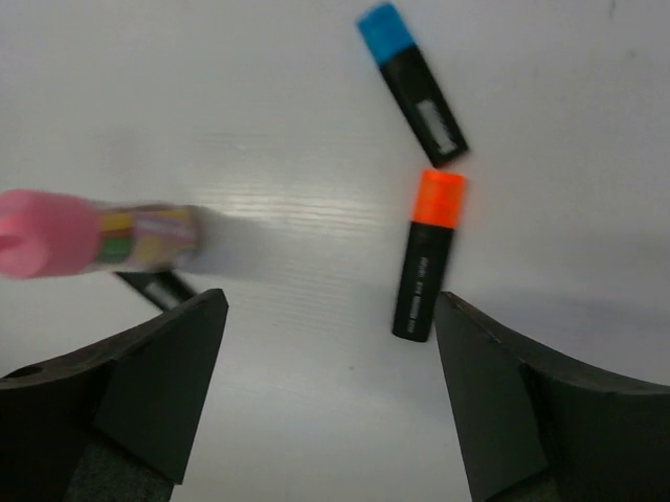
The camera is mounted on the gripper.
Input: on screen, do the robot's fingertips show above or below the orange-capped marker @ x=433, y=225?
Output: Below
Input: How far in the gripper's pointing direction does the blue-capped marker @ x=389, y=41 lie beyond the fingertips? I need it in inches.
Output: Roughly 6.8 in
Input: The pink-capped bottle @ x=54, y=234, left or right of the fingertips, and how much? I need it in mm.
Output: Left 125 mm
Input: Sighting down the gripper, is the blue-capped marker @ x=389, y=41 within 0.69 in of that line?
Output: Nope
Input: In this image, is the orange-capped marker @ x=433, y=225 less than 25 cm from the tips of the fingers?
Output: Yep
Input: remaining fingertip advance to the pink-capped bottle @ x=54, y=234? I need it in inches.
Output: Roughly 1.6 in
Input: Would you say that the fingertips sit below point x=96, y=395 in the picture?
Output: Nope
